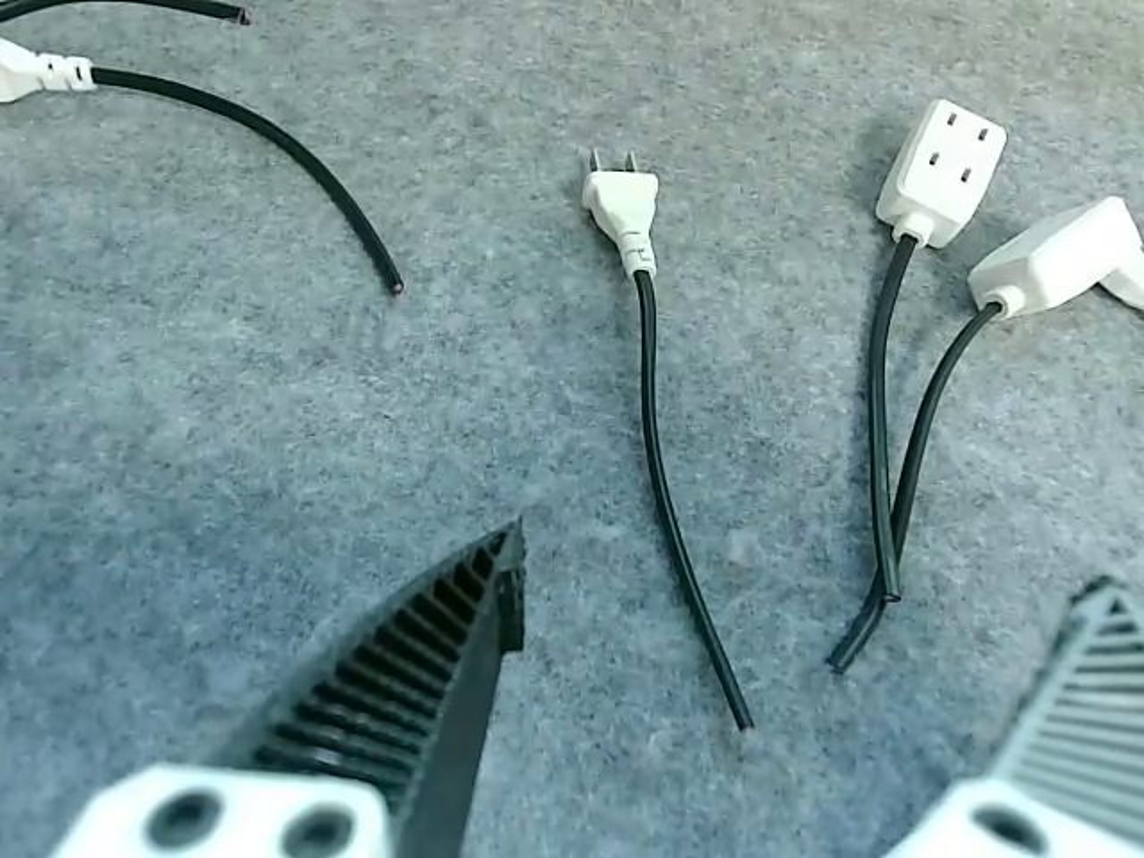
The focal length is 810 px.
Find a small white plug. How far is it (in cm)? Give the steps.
Location: (617, 197)
Edge pixels: (591, 213), (652, 214)
Size in the image = √((652 - 591)² + (214 - 213)²) = 61 px
True size ≈ 1.8 cm
Depth = focal length × true size / size in the image = 810 × 1.8 / 61 = 23.9 cm
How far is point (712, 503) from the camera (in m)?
0.213
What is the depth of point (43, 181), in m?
0.252
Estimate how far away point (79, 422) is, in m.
0.218
